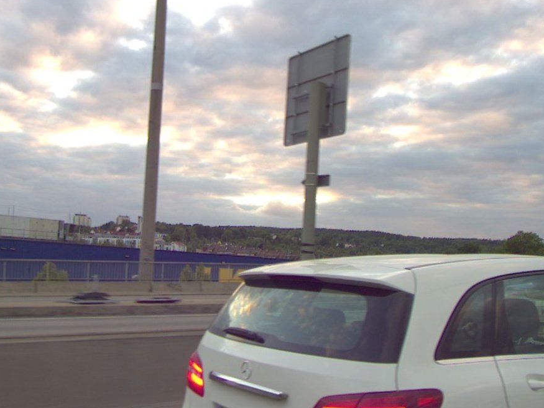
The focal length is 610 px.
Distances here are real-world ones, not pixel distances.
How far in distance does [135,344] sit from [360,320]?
1.01 meters

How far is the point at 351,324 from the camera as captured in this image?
8.05 feet

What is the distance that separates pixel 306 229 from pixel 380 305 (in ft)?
56.3

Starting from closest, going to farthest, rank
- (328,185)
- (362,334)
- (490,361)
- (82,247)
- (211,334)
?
(211,334)
(362,334)
(490,361)
(328,185)
(82,247)

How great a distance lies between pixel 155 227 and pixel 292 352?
3032cm

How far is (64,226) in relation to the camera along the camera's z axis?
6922cm

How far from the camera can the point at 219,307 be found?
6.93 feet

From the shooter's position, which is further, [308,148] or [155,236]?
[155,236]

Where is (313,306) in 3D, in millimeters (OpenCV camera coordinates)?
(155, 376, 2363)

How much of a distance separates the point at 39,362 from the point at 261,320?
136 inches

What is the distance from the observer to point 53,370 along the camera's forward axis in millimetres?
5067

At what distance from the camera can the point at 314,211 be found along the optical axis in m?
19.9

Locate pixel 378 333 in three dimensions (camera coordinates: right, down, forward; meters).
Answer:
(0.43, 0.51, 2.55)

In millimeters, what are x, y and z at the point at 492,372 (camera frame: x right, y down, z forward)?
(989, 737, 2855)

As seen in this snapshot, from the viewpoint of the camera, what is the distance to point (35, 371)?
16.0 feet

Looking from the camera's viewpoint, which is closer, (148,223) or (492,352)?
(492,352)

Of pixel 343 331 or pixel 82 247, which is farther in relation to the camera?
pixel 82 247

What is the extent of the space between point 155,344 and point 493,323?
1.66 metres

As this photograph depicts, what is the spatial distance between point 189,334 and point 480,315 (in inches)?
58.2

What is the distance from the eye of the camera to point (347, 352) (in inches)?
90.6

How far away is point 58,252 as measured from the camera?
184 ft

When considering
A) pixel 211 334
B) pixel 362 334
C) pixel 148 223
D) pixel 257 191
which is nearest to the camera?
pixel 211 334

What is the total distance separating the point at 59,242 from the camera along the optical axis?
2664 inches
